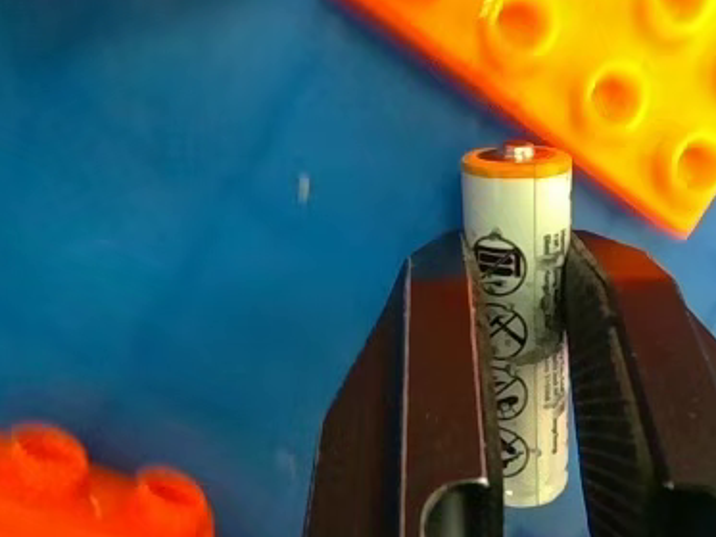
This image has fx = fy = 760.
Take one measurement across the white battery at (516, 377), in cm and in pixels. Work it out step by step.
Actual size ≈ 4.9 cm
Opposite edges: (516, 144), (516, 507)
Apparent size = 507 - 144 = 363 px
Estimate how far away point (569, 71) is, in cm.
9.8
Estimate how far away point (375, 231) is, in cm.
10.3
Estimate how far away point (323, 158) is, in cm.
10.0
